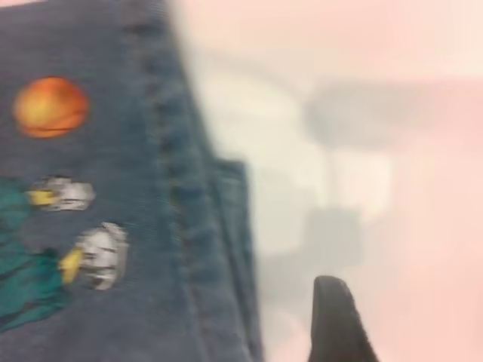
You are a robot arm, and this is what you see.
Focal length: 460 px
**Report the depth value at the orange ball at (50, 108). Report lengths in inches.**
8.8 in

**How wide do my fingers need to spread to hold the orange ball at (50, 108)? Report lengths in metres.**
0.034 m

